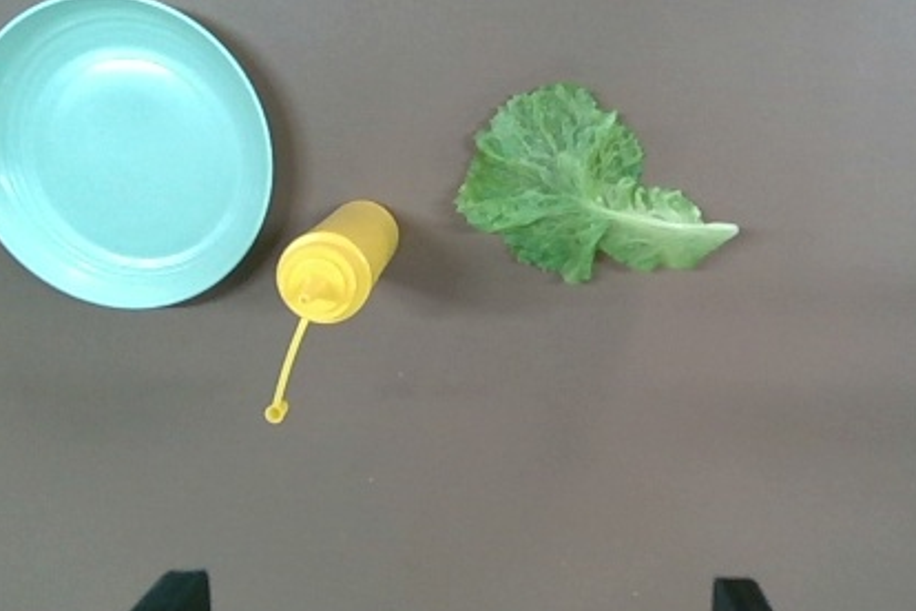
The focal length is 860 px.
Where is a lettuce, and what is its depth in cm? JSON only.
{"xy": [576, 182], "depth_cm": 54.0}
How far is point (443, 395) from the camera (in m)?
0.597
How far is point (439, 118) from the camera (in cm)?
55.3
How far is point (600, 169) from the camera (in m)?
0.549
